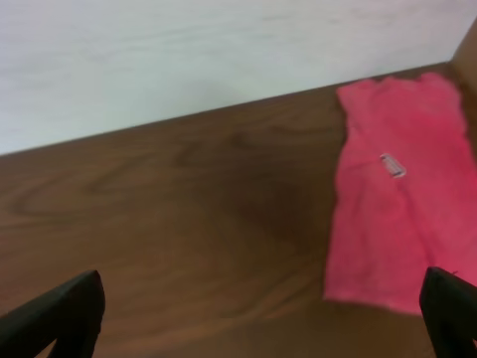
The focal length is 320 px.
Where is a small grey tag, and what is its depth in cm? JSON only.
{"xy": [396, 168], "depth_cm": 49.6}
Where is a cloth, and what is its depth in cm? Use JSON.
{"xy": [419, 219], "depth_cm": 45.2}
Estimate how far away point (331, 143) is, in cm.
52.5
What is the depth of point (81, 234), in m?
0.439
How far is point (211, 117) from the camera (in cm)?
55.3
